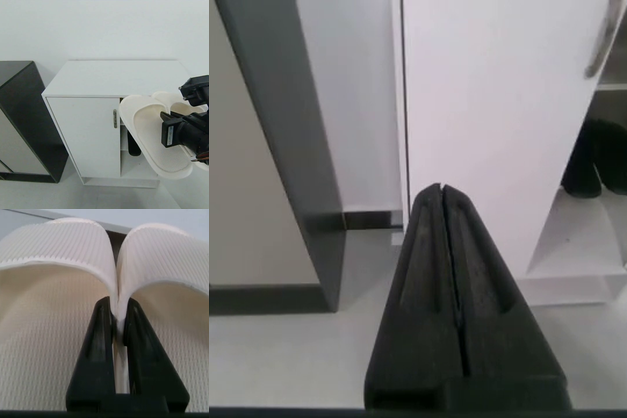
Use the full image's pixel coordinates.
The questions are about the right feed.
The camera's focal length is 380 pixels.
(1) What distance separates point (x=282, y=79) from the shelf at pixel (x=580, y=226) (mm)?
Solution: 777
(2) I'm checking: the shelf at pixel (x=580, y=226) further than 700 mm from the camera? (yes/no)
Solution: yes
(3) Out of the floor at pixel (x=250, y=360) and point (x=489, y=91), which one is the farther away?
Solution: floor at pixel (x=250, y=360)
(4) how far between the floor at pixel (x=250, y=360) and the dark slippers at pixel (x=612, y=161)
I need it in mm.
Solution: 936
